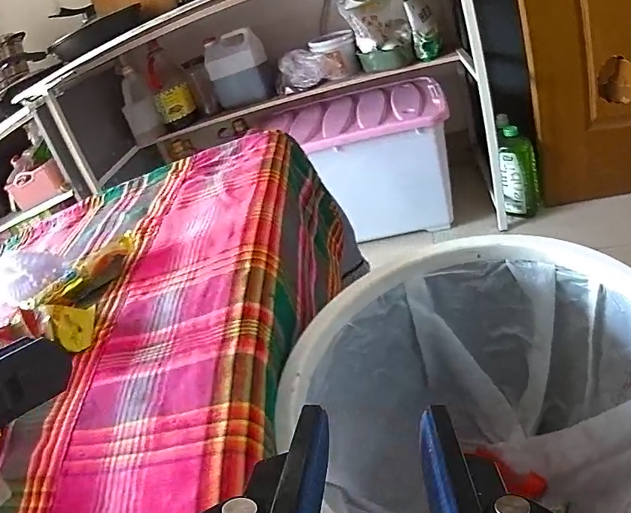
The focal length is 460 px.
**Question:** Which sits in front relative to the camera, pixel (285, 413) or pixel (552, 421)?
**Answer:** pixel (285, 413)

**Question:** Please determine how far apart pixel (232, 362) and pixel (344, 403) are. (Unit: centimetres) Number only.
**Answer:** 9.7

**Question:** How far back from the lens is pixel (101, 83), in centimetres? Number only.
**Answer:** 123.1

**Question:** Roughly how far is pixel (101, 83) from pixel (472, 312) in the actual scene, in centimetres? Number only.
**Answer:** 131.9

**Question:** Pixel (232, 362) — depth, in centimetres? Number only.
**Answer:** 23.3

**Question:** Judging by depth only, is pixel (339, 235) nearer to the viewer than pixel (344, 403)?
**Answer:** No

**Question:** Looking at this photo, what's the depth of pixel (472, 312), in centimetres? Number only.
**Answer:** 33.1

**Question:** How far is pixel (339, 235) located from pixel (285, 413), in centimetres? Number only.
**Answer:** 37.3

